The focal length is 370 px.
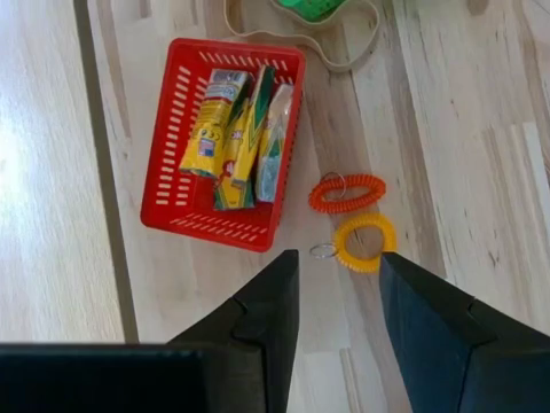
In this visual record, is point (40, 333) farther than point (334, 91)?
No

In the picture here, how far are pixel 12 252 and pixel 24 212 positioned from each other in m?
0.026

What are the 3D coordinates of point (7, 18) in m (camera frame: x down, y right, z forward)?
(-0.111, -0.158, 0.232)

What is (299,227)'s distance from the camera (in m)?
0.329

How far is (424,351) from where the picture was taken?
0.074 metres

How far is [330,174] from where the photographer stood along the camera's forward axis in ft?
1.055

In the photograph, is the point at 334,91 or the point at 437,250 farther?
the point at 334,91

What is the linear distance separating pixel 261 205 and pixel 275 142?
0.205ft

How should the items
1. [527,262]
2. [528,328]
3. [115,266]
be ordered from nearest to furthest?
1. [528,328]
2. [115,266]
3. [527,262]

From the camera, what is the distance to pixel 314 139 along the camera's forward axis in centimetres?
32.6

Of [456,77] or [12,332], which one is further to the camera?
[456,77]

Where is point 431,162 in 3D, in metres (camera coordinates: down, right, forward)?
(-0.037, 0.129, 0.297)

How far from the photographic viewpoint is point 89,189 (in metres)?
0.215

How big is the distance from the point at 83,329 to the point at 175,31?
28.1cm

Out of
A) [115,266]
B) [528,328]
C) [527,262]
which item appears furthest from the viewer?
[527,262]

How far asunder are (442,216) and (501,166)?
60 mm

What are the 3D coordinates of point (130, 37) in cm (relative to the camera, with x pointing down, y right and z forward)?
(-16.8, -14.3, 38.0)

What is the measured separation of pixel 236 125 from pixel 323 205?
101 millimetres

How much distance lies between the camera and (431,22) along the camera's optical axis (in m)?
0.297

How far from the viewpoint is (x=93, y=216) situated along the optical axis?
0.702ft

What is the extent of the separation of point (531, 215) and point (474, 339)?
276 mm

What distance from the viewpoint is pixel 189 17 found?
0.361 metres

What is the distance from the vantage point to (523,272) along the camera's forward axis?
0.907 feet
